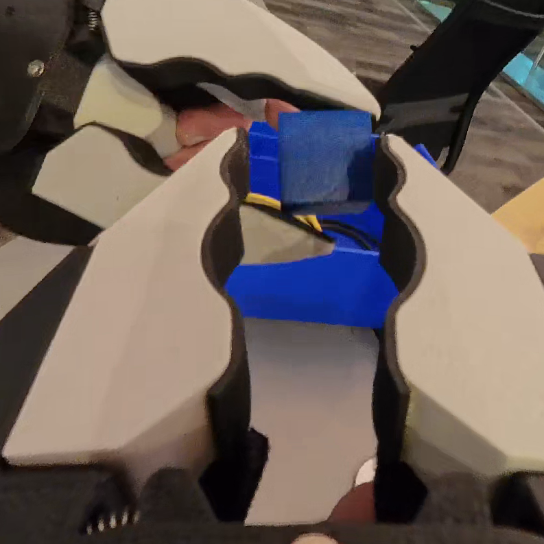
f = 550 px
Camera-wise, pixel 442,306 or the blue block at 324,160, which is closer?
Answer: pixel 442,306
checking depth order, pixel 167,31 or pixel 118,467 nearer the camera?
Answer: pixel 118,467
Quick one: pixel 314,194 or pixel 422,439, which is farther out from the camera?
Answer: pixel 314,194
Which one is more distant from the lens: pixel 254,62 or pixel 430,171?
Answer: pixel 254,62
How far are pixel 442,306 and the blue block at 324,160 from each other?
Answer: 67 millimetres
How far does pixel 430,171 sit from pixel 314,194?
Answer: 37 millimetres
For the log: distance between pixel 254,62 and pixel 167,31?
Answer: 31 millimetres
